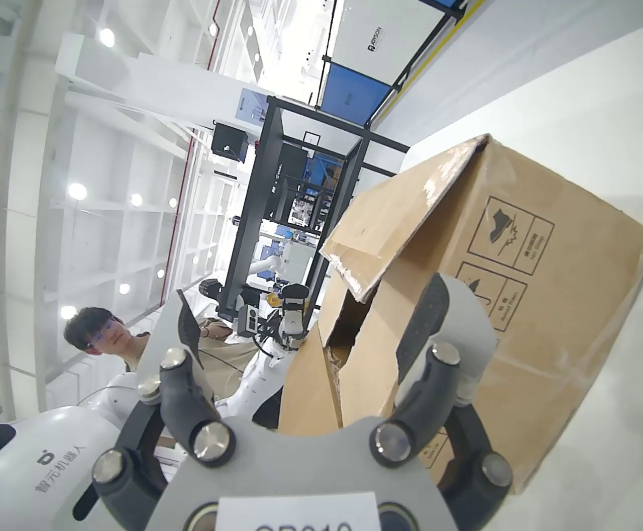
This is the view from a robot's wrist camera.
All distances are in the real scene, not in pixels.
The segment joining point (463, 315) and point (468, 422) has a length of 3.5 centimetres.
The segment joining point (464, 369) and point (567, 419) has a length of 19.4 centimetres.
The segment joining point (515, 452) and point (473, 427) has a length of 16.9 centimetres.
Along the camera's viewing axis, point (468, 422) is 7.6 centimetres out.
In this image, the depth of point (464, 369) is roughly 7.5 centimetres.
